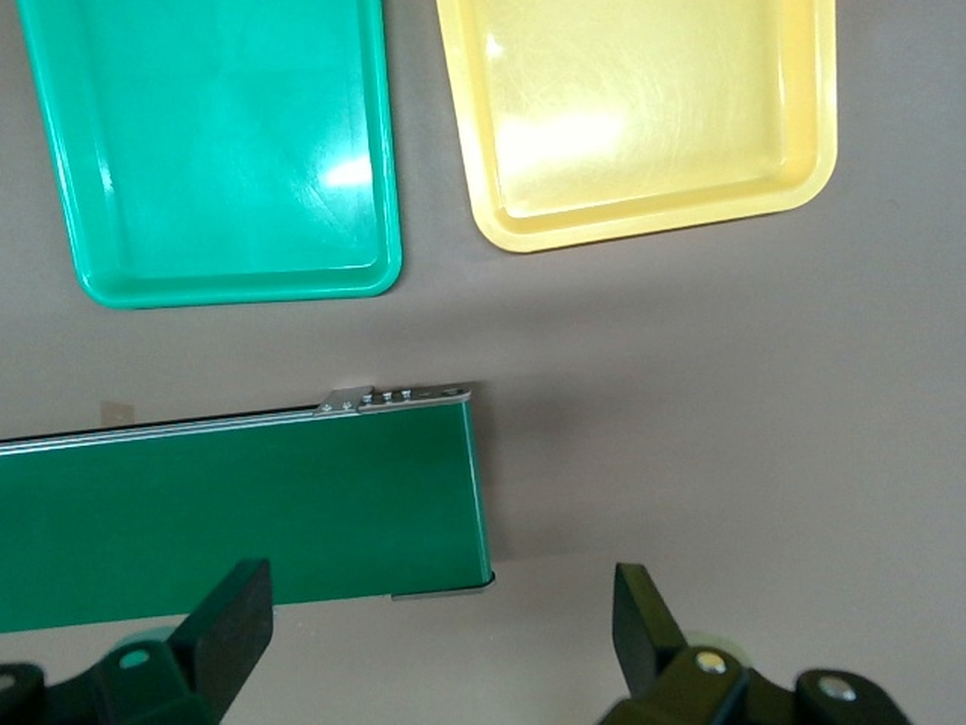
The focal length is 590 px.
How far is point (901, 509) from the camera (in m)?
0.510
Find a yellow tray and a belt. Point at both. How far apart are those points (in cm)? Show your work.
Yellow tray: at (649, 106), depth ≈ 43.5 cm
Belt: at (243, 515), depth ≈ 44.4 cm
Offset in the image plane ≈ 43.6 cm
Depth offset = 44.4 − 43.5 = 0.9 cm
Straight-line distance = √(offset in the image plane² + depth offset²) = √(43.6² + 0.9²) = 43.6 cm
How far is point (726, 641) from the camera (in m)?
0.544
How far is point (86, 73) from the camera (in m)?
0.435
